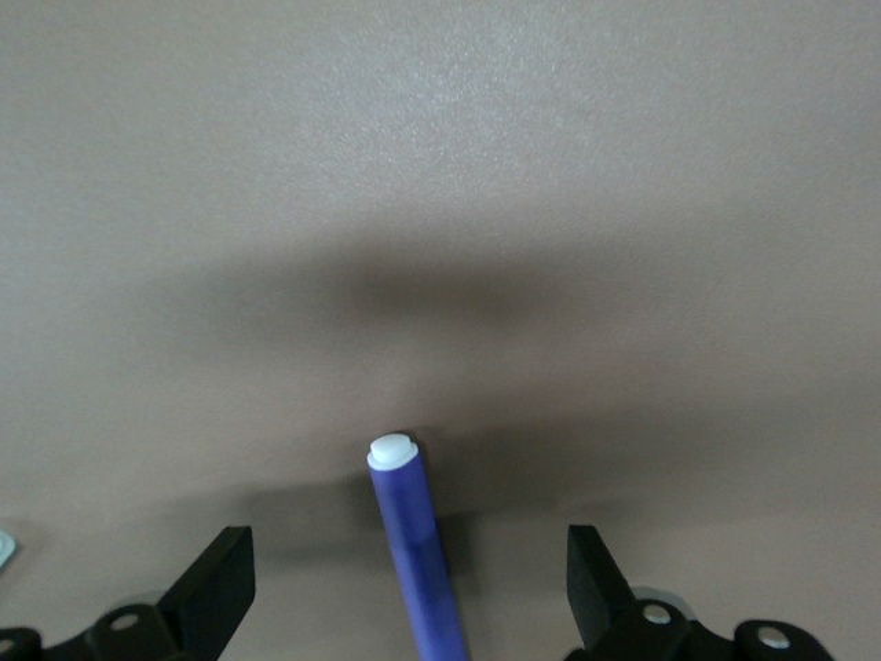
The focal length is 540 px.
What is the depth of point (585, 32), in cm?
12.7
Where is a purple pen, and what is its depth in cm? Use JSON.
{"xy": [393, 460], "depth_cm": 15.0}
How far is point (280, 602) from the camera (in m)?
0.17
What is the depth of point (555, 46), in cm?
12.8
